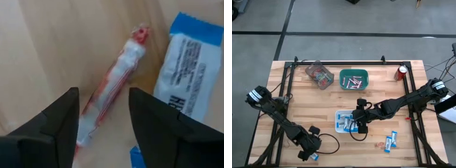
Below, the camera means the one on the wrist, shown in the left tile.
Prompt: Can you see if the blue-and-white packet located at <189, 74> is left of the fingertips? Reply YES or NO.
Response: NO

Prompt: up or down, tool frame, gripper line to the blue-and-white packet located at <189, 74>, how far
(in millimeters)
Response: up by 12 mm

